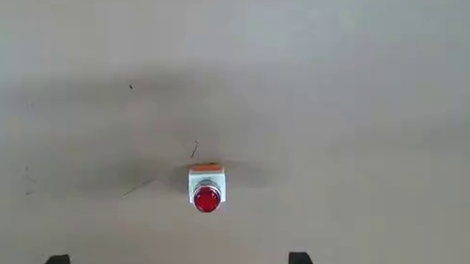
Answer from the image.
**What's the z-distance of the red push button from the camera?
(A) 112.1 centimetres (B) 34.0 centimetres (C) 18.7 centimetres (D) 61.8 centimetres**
(B) 34.0 centimetres

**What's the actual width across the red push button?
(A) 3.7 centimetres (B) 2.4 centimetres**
(B) 2.4 centimetres

